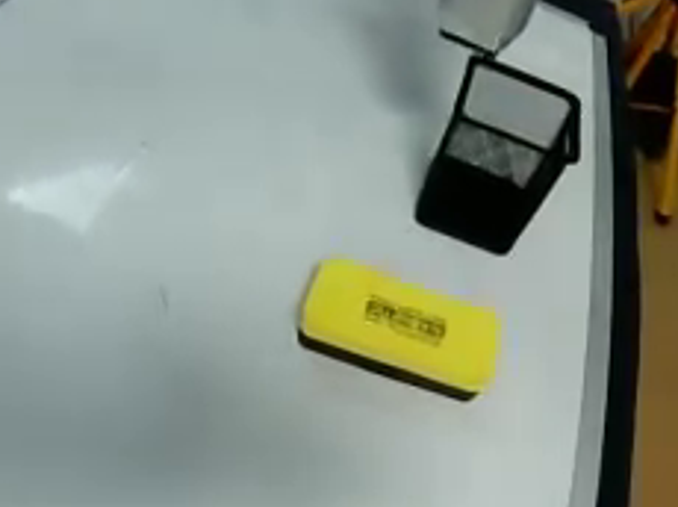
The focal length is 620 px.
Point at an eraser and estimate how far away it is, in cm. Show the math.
Position in the image: (399, 328)
Edge pixels: (304, 295), (496, 361)
Apparent size = √((496 - 304)² + (361 - 295)²) = 203 px
Actual size ≈ 11.2 cm
Distance from the camera = focal length · actual size / apparent size = 620 · 11.2 / 203 = 34.2 cm
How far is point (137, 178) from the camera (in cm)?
39.0
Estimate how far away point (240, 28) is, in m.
0.51
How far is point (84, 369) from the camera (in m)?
0.31
